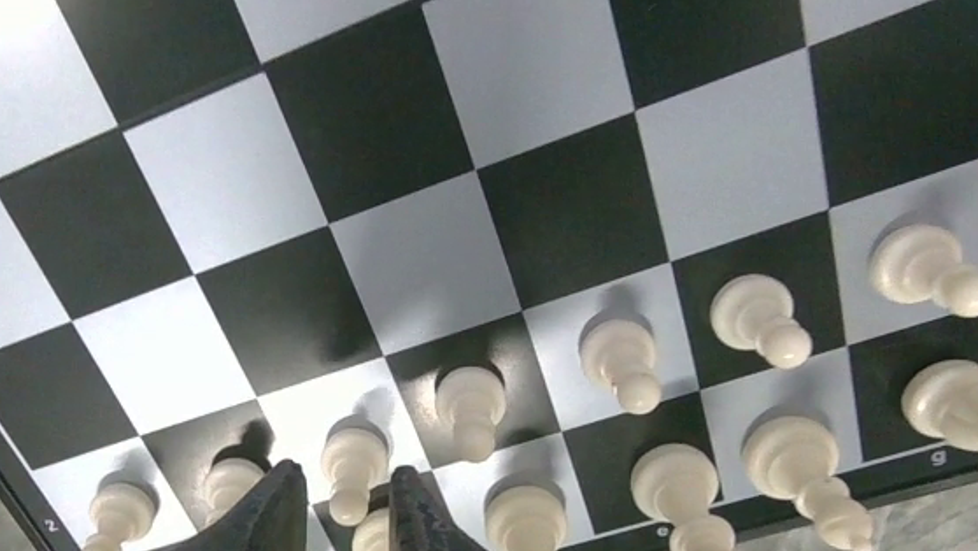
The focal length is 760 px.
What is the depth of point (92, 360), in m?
0.17
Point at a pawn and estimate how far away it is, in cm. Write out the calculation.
Location: (754, 323)
Edge pixels: (751, 350), (781, 283)
Size in pixels = √((781 − 751)² + (350 − 283)²) = 73 px
Real size ≈ 1.5 cm
Distance from the camera = focal length × real size ÷ size in pixels = 760 × 1.5 ÷ 73 = 15.6 cm
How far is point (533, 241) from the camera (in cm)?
15.5
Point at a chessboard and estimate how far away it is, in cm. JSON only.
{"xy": [207, 192], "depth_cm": 15.5}
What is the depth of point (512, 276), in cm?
15.9
